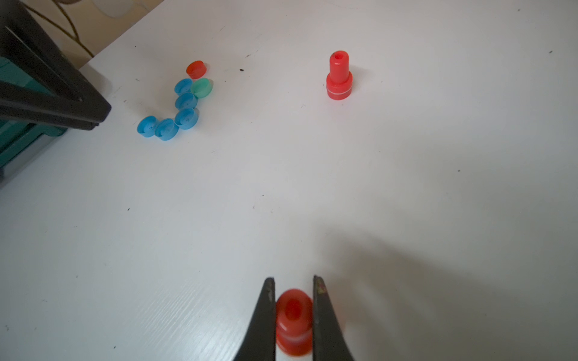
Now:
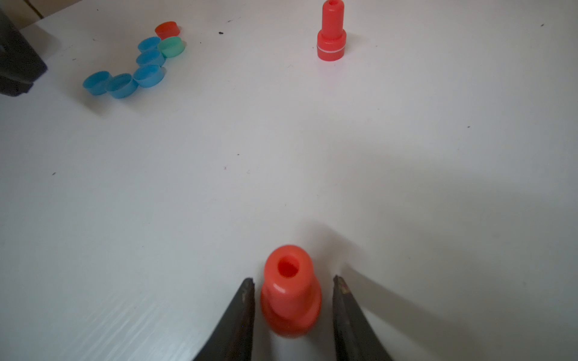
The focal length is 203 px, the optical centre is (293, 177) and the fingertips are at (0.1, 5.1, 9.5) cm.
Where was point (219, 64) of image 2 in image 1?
[243, 105]
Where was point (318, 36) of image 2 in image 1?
[327, 80]
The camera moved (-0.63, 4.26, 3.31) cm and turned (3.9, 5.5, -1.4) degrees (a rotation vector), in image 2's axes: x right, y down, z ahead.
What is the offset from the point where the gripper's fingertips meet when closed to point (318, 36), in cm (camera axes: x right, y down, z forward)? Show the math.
Match in image 1: (327, 80)
Lens distortion: small
Corrected for the turn = (327, 80) rotated by (-3.9, -5.5, 1.4) degrees = (309, 98)
Shift in y = 98 - 36 = 62 px
Pixels from centre = 98 - 177 = -79 px
Depth = (focal length * move down - pixels from centre * move ahead) / shift = (203 * 4.26 - (-79) * 3.31) / 62 = (864.78 - (-261.49)) / 62 = 1126.27 / 62 = 18.2 cm
Right of the camera ≈ 2.2 cm
Down from the camera ≈ -11.8 cm
From the fingertips = (right, down, depth) - fingertips = (2.2, -11.8, 18.2) - (0.1, 5.1, 9.5) = (2.1, -16.9, 8.7) cm
Between the fingers? no
